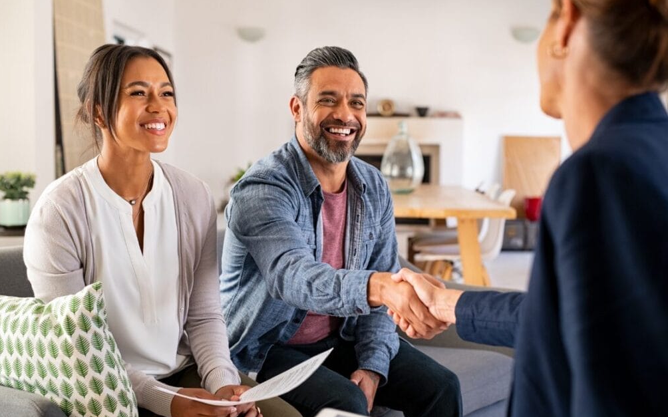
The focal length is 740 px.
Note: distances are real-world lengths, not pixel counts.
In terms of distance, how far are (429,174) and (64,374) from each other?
729 centimetres

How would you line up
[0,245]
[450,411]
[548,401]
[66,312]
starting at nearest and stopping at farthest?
[548,401], [66,312], [450,411], [0,245]

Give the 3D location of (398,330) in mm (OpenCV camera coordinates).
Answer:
(218, 415, 2498)

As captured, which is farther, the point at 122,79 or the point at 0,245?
the point at 0,245

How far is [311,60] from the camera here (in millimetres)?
2067

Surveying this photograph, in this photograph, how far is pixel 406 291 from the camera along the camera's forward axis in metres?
1.57

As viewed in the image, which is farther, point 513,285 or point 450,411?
point 513,285

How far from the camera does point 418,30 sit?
8.36 meters

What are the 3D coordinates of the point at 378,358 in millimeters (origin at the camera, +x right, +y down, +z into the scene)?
(114, 387, 1903)

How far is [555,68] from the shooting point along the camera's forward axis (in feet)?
2.93

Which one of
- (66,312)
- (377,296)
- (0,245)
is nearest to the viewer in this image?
(66,312)

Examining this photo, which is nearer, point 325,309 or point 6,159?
point 325,309

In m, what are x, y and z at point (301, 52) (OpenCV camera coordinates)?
(-0.37, -1.76, 8.28)

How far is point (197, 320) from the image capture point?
1.72 meters

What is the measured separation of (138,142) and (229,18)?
6863 millimetres

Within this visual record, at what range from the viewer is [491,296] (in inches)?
51.9

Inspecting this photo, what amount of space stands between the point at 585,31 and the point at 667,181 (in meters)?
0.20

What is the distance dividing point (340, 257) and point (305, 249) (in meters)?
0.26

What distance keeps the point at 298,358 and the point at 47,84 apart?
148 inches

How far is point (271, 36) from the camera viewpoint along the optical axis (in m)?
8.22

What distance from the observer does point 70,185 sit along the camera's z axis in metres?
1.53

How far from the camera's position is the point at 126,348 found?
1.57m

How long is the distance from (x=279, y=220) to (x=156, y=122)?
0.37 metres
